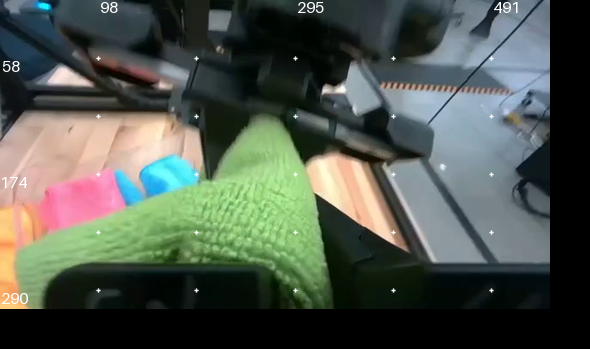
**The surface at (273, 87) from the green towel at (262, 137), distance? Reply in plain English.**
The distance is about 3.0 centimeters.

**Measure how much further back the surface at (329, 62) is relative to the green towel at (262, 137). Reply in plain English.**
Roughly 2.3 centimeters farther from the camera.

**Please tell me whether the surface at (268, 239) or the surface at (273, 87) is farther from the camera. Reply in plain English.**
Farther: the surface at (273, 87)

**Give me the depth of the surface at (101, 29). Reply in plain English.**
That's 10.6 centimeters.

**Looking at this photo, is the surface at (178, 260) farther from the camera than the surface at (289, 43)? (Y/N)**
N

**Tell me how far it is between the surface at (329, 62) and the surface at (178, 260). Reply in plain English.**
10.7 centimeters

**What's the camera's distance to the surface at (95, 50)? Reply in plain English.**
About 11.6 centimeters.

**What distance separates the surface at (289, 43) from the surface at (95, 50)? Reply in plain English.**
roughly 8.3 centimeters

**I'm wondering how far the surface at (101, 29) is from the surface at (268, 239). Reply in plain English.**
Straight line: 10.3 centimeters.

